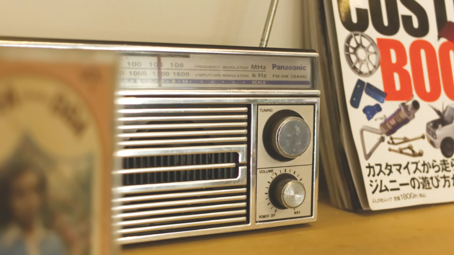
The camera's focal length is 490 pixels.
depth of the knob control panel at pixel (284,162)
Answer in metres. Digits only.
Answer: 0.356
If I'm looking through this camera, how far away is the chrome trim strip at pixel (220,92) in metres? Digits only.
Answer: 0.337
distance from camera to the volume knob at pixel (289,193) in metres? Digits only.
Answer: 0.347
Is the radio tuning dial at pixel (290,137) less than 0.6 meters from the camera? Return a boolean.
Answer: True
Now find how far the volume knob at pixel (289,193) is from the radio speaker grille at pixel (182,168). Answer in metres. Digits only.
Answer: 0.079
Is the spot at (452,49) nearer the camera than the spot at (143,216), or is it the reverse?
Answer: spot at (143,216)
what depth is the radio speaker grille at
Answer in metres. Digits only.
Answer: 0.329
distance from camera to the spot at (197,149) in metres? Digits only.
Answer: 0.333
